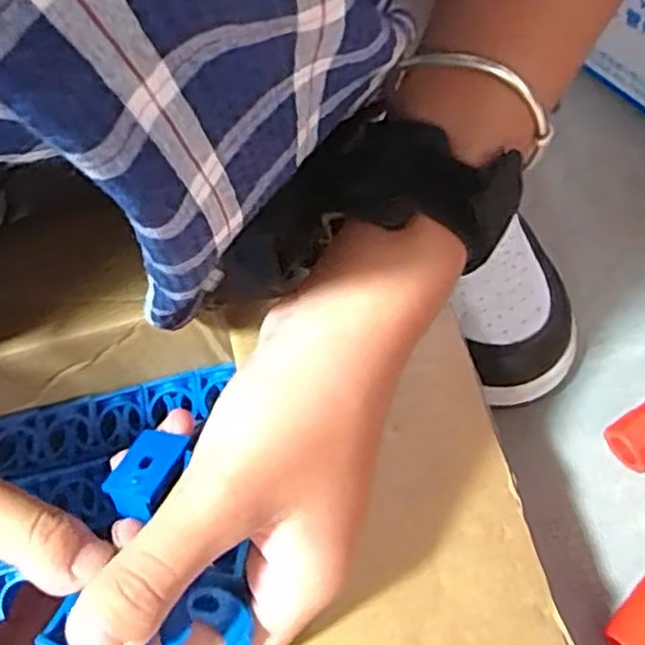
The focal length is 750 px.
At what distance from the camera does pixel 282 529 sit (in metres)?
0.210

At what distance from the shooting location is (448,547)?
0.890 feet

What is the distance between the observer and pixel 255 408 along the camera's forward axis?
0.205 m

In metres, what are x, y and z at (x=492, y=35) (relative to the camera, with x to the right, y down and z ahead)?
(0.051, -0.087, 0.226)

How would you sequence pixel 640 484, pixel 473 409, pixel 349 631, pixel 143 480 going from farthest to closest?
pixel 640 484
pixel 473 409
pixel 349 631
pixel 143 480

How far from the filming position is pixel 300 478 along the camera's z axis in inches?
7.99

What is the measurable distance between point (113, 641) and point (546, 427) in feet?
0.784

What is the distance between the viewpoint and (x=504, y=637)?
25.8cm

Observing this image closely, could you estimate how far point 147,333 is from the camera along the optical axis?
0.325 m

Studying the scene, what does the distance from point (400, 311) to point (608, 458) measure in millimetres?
192

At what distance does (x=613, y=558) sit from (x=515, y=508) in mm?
79

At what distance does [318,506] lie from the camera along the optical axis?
0.682 ft

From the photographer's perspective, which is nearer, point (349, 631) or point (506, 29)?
point (506, 29)

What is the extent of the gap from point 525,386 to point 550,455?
37 mm

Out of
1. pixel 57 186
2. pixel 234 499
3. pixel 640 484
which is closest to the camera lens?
pixel 234 499

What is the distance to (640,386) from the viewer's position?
1.189 ft

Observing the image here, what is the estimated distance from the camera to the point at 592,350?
37.8 centimetres

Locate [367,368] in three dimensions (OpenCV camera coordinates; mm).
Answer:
(12, 13, 210)

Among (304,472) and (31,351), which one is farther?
(31,351)

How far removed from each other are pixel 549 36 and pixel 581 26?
0.043ft

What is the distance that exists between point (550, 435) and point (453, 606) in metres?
0.127

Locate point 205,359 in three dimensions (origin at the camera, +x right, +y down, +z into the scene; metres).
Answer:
(-0.055, 0.017, 0.351)
